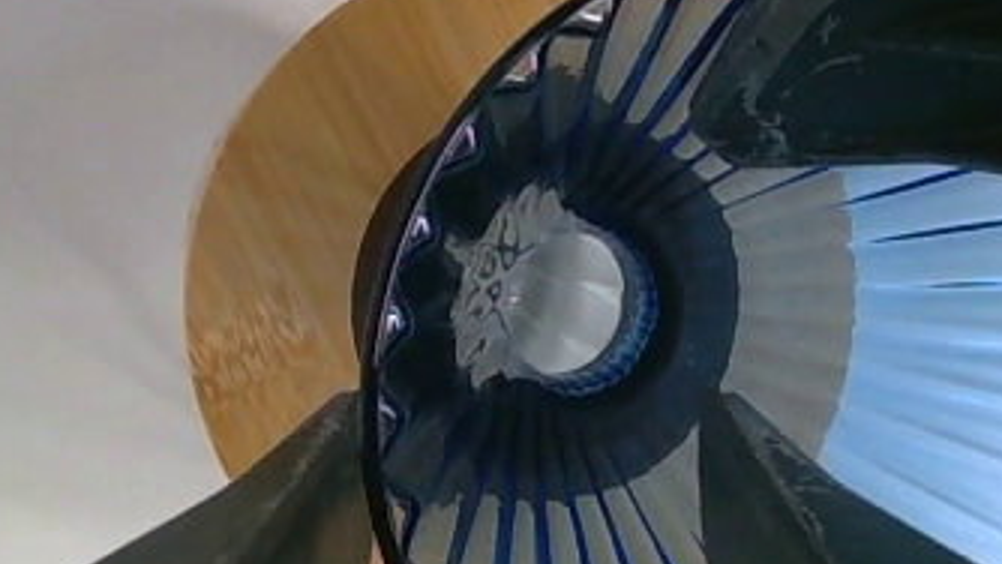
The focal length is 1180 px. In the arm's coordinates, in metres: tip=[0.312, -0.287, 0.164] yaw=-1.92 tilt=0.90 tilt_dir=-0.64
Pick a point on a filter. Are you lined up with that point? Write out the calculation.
Filter: pixel (577, 274)
Spot straight below the gripper: (344, 332)
Offset right in the image ≈ 0.021 m
Offset up in the image ≈ 0.016 m
Image right, in the arm's axes = (cos(yaw), sin(yaw)) = (cos(-1.92), sin(-1.92)) = (-0.342, -0.940)
Image up, in the arm's axes = (-sin(yaw), cos(yaw)) = (0.940, -0.342)
Move = offset right × image right + offset up × image up = 0.021 × (-0.342, -0.940) + 0.016 × (0.940, -0.342) = (0.008, -0.025) m
Goal = tip + move = (0.312, -0.287) + (0.008, -0.025) = (0.320, -0.312) m
Distance to move = √(0.008² + (-0.025)²) = 0.026 m
Lined up (within 0.02 m)? 0.026 ≥ 0.02, so no
